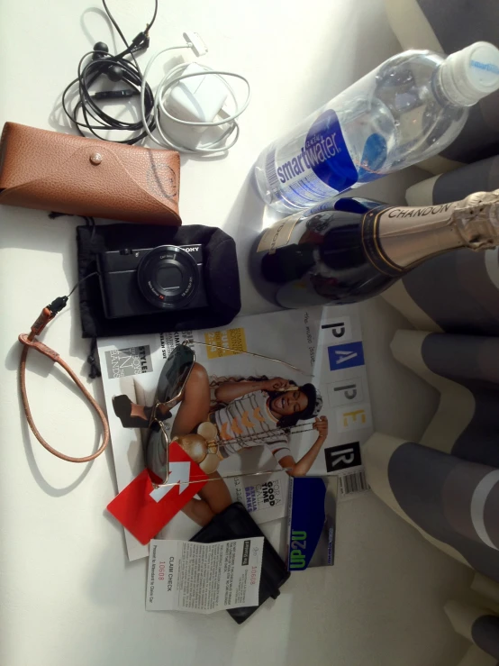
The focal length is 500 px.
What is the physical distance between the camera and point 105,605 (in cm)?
65

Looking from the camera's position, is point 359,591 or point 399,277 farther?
point 359,591

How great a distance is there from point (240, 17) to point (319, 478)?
27.0 inches

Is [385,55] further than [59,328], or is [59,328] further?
[385,55]

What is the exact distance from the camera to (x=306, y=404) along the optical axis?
70cm

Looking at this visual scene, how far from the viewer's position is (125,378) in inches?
26.2

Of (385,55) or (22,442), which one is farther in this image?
(385,55)

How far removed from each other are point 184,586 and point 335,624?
257 mm

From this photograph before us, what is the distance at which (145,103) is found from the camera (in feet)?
2.22

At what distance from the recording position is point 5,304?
626mm

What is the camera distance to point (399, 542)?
2.66ft

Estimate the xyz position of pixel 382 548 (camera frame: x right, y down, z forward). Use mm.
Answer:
(212, 344, 799)

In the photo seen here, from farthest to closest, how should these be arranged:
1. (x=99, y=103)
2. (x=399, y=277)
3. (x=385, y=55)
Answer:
(x=385, y=55) > (x=99, y=103) > (x=399, y=277)

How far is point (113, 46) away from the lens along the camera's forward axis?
671 mm

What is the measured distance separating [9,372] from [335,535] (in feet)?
1.72

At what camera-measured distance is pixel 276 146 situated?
2.24 ft

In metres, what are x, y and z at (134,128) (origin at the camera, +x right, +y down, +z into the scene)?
(-0.15, -0.27, 0.67)

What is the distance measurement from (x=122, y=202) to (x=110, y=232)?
0.17 feet

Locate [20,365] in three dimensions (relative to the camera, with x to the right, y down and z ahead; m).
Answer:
(-0.29, 0.04, 0.62)

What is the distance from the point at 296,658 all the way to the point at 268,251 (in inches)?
23.4

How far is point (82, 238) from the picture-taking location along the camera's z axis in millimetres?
641

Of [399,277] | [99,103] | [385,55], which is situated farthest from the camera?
[385,55]

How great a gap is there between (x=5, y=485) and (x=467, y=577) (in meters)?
0.74
